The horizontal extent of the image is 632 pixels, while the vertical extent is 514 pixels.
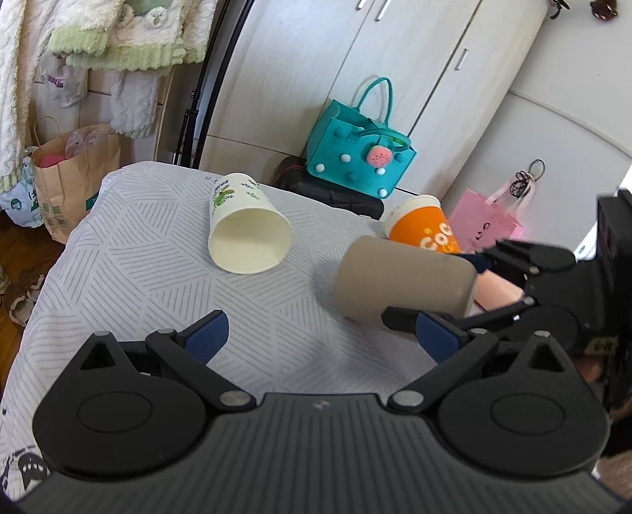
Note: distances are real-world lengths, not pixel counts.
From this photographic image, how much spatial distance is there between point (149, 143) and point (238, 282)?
0.976m

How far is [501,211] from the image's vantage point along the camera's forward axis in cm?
91.2

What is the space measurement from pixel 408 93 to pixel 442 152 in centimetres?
32.1

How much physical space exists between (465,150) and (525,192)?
1.253ft

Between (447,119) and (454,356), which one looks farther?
(447,119)

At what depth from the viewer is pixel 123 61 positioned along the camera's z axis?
0.385m

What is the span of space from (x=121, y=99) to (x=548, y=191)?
1419mm

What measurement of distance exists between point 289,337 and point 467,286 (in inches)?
5.47

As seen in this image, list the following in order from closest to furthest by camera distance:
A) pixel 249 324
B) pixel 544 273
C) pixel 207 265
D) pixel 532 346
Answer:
pixel 532 346 → pixel 544 273 → pixel 249 324 → pixel 207 265

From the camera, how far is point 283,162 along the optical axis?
94.6 cm

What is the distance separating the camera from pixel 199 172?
13.07 inches

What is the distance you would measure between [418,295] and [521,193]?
3.154 feet

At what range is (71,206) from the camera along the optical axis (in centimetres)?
62.9

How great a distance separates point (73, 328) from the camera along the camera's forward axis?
14.1 cm

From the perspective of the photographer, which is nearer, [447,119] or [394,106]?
[394,106]

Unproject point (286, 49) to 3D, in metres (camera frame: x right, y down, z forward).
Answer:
(-0.099, -0.584, 0.736)

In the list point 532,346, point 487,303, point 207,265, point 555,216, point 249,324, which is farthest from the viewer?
point 555,216

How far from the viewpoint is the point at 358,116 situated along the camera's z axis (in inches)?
34.35

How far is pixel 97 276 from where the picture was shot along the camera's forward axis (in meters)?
0.179

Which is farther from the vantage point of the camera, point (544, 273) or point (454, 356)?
point (544, 273)

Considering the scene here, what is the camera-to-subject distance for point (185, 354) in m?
0.078

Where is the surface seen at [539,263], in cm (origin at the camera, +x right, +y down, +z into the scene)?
(15.9, 1.3, 17.0)

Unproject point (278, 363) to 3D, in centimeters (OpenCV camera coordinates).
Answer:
(-3.0, 8.6, 20.1)
